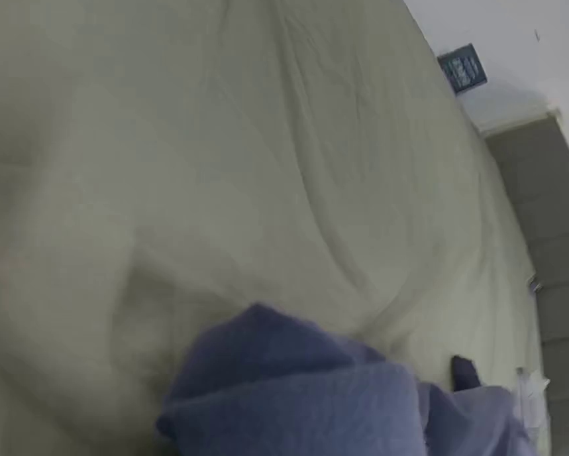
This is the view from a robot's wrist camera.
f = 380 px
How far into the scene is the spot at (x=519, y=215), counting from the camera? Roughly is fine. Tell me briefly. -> 41in, roughly.
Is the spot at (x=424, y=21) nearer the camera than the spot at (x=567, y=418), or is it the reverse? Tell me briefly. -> The spot at (x=567, y=418) is the nearer one.
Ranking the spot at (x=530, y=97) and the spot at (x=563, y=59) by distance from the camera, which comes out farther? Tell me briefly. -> The spot at (x=530, y=97) lies farther out.
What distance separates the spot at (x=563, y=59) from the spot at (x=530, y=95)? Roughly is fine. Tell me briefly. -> roughly 8in
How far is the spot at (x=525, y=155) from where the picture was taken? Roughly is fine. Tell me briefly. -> 44in.
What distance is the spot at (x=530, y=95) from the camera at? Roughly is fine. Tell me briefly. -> 45in, roughly.
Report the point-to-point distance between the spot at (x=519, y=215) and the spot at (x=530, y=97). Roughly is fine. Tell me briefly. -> Around 20in.
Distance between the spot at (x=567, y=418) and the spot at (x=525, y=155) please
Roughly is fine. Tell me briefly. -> It's about 34in.
